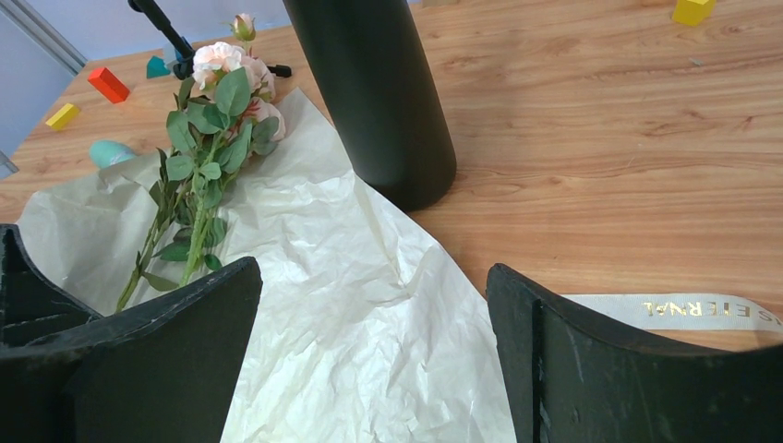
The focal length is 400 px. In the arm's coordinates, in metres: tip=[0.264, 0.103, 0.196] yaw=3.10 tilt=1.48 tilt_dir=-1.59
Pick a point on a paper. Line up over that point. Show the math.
Paper: at (370, 366)
Where the gripper would land: (443, 372)
Error right in the picture ≈ -0.053 m
Error up in the picture ≈ 0.006 m
Picture right, in the arm's axes = (cos(yaw), sin(yaw)) = (cos(3.10), sin(3.10)) = (-0.999, 0.042)
Picture up, in the arm's axes = (-sin(yaw), cos(yaw)) = (-0.042, -0.999)
Move = error right × picture right + error up × picture up = -0.053 × (-0.999, 0.042) + 0.006 × (-0.042, -0.999) = (0.053, -0.008) m
Target = tip + move = (0.264, 0.103) + (0.053, -0.008) = (0.317, 0.095) m
Length of the move = √(0.053² + (-0.008)²) = 0.054 m
Already lined up (within 0.02 m)? 0.054 ≥ 0.02, so no
